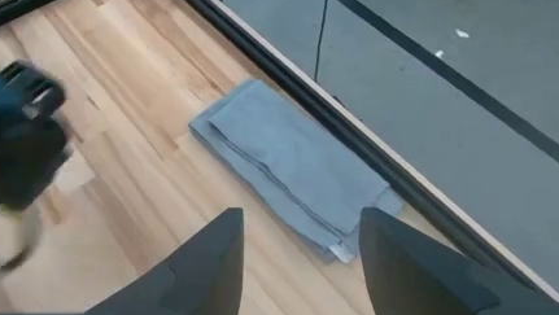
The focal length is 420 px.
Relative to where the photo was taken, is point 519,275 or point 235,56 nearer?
point 519,275

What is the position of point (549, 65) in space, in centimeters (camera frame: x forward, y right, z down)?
(176.1, 112.3, -38.4)

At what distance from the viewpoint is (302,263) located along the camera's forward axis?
0.45 m

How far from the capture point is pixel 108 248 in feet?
1.45

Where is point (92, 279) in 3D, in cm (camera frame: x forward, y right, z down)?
(42.6, -19.1, 12.5)

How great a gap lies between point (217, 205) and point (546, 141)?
1.53 metres

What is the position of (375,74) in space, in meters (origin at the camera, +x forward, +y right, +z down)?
(1.690, 0.384, -0.333)

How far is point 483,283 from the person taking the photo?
0.07m

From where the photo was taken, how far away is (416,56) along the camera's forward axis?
5.729 feet

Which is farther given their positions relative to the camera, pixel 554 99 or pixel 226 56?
pixel 554 99

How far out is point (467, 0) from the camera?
1928mm

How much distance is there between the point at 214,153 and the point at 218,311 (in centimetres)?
43.7

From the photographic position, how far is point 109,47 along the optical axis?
58.2cm

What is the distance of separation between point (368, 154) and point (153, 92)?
11.29 inches

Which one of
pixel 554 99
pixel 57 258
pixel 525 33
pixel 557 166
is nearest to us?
pixel 57 258

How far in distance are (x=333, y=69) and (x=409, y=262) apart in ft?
5.48

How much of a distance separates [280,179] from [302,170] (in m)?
0.03

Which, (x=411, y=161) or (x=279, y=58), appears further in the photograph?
(x=411, y=161)

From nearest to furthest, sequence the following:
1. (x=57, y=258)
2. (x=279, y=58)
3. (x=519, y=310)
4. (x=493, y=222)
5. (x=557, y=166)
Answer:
(x=519, y=310) → (x=57, y=258) → (x=279, y=58) → (x=493, y=222) → (x=557, y=166)

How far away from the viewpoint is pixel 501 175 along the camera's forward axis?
58.77 inches

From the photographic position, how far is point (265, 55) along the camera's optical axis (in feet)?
1.87

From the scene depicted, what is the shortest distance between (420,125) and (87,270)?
4.524ft

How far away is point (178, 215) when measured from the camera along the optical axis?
46.5cm
